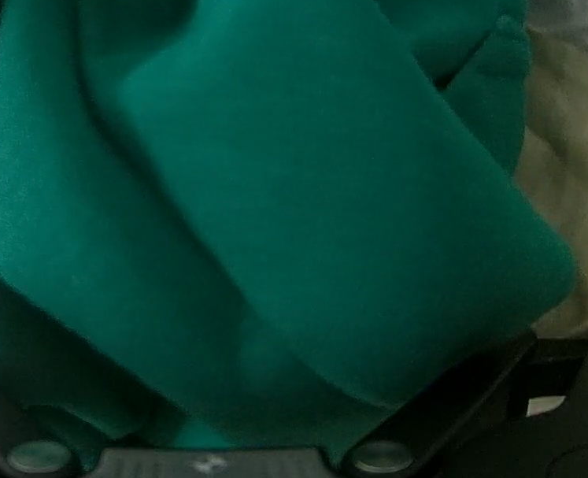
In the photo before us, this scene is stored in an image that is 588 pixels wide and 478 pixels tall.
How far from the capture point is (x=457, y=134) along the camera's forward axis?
71 millimetres

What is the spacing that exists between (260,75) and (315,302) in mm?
28

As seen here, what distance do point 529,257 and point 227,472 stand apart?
47mm

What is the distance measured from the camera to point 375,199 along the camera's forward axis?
0.07m

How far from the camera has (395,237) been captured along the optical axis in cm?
7.0

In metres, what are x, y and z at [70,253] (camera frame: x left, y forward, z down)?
(0.027, 0.068, 0.002)

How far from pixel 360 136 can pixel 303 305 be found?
0.070 feet

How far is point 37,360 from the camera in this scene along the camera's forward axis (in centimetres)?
7.7

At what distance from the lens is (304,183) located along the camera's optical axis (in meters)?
0.07

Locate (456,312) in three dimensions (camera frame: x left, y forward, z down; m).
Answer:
(-0.021, 0.074, 0.010)

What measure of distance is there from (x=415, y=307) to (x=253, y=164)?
2.7cm

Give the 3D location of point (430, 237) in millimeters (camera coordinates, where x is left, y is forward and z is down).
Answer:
(-17, 71, 0)

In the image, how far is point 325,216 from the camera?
70 mm

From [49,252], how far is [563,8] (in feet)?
0.45

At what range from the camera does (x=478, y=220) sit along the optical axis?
0.07 m

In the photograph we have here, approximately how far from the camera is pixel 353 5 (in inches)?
2.62

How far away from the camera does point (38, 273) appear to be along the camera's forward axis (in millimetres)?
69

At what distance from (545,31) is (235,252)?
0.12 metres
